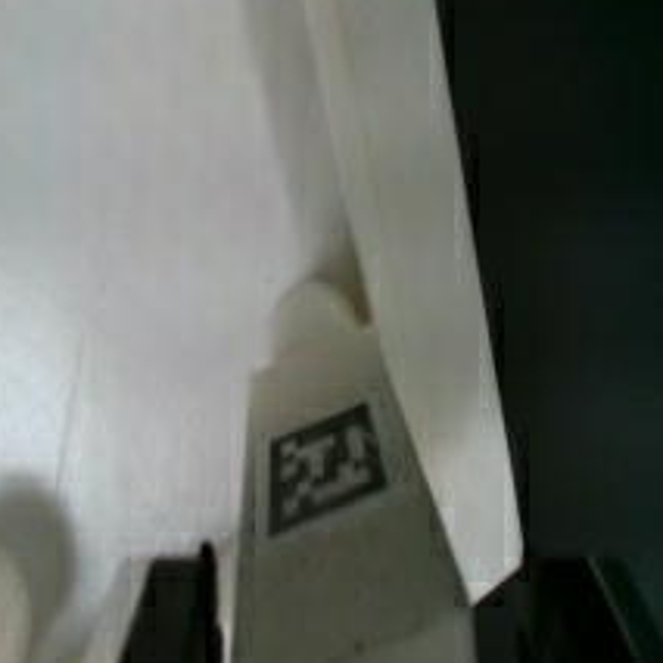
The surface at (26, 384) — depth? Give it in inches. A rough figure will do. It's about 6 in away.
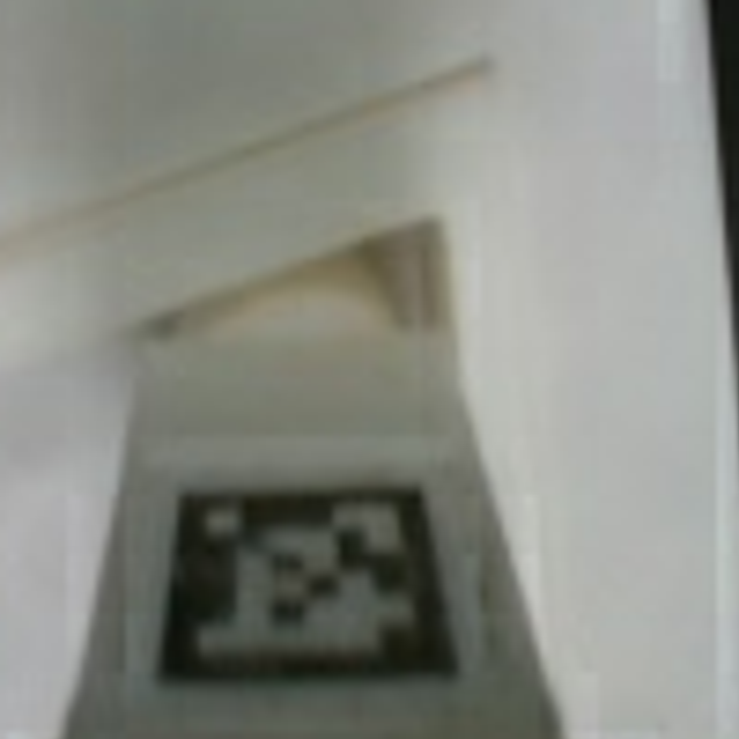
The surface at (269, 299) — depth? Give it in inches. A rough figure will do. It's about 5 in away.
